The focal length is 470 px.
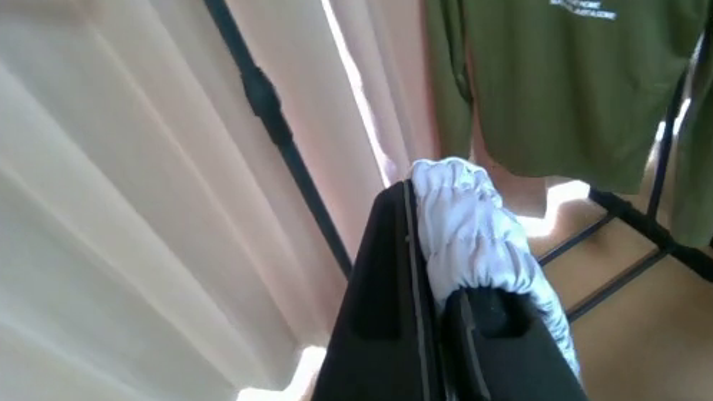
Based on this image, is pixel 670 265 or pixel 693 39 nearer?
pixel 693 39

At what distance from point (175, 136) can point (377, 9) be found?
0.364 meters

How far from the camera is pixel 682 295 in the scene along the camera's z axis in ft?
3.138

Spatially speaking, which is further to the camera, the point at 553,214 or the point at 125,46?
the point at 553,214

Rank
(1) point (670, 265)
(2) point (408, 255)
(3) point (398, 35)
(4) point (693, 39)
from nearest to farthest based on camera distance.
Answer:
(2) point (408, 255) → (4) point (693, 39) → (3) point (398, 35) → (1) point (670, 265)

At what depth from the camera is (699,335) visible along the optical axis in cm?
89.1

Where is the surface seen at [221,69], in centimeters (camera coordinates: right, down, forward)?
(-18.8, -18.2, 67.1)

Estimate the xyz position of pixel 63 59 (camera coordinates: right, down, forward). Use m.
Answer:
(-0.345, -0.167, 0.578)

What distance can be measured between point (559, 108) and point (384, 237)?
708 millimetres

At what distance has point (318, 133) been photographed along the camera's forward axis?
0.796 meters

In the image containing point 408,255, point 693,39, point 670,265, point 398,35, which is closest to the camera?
point 408,255

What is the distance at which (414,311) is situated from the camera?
0.281ft

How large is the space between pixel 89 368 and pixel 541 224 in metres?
1.044

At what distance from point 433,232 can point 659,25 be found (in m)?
0.636

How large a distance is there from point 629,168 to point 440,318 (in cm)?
80.1

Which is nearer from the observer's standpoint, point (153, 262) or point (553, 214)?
point (153, 262)

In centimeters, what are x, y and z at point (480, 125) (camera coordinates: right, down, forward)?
(22.1, -13.3, 82.6)

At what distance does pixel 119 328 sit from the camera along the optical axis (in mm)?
850

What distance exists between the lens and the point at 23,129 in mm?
585

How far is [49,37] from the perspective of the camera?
56.2 centimetres

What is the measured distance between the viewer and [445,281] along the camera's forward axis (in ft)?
0.291

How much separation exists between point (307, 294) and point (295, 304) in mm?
62

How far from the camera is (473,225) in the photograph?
0.315 feet
